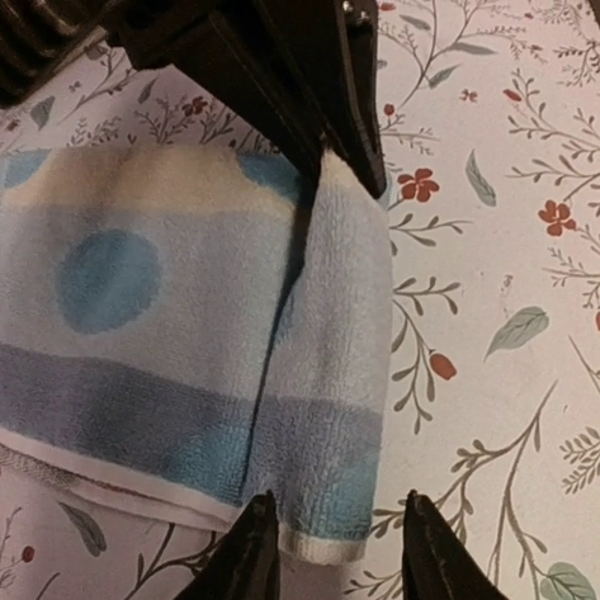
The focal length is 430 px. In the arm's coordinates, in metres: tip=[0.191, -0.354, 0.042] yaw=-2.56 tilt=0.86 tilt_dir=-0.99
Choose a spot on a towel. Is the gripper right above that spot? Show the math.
Towel: pixel (168, 313)
Where the gripper would land: (342, 510)
Gap right in the image: about -0.061 m
Gap up in the image: about 0.063 m
Image right, in the arm's axes = (cos(yaw), sin(yaw)) = (cos(-2.56), sin(-2.56)) = (-0.836, -0.549)
Image up, in the arm's axes = (-sin(yaw), cos(yaw)) = (0.549, -0.836)
Move = gap right * image right + gap up * image up = -0.061 * (-0.836, -0.549) + 0.063 * (0.549, -0.836) = (0.086, -0.019) m
New position = tip + move = (0.191, -0.354) + (0.086, -0.019) = (0.277, -0.373) m
Length of the move = sqrt(0.086^2 + (-0.019)^2) = 0.088 m
Lined up (within 0.02 m)? 0.088 >= 0.02, so no
